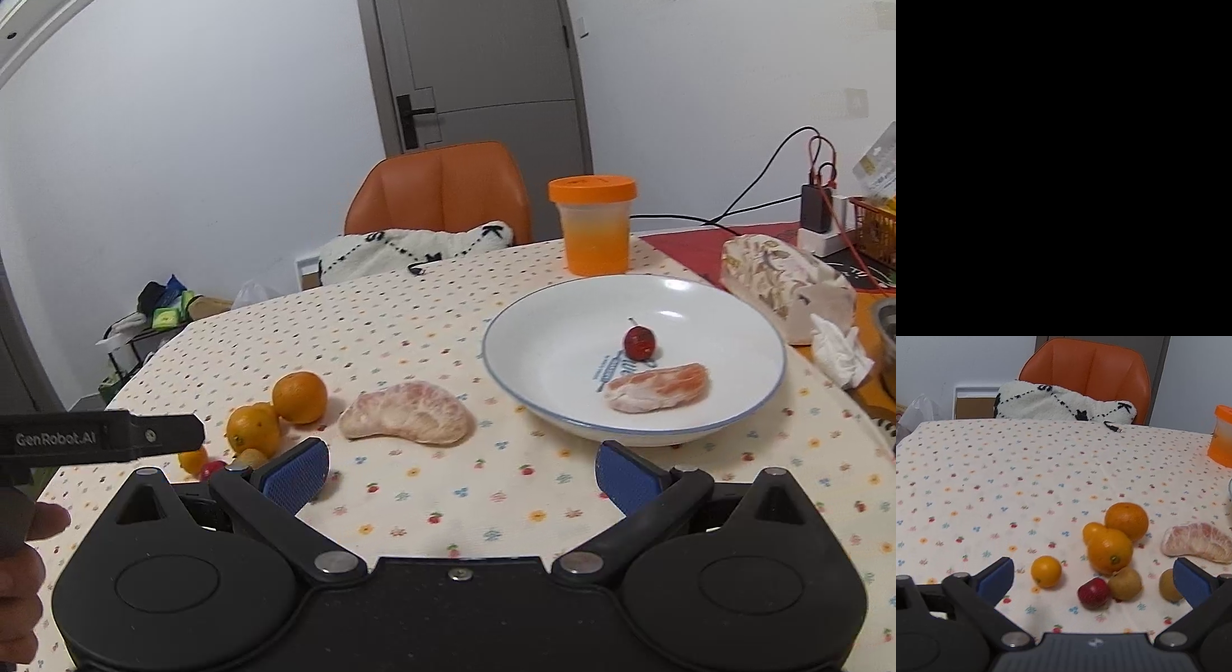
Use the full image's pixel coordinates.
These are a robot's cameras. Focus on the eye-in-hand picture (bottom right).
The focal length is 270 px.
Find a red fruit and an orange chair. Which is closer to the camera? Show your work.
Red fruit: at (1093, 593), depth: about 19.0 cm
Orange chair: at (1090, 378), depth: about 93.4 cm
Depths: 19.0 < 93.4
Closer to the camera: red fruit
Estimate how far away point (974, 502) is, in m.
0.28
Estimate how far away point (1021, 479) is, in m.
0.33
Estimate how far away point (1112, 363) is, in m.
0.90
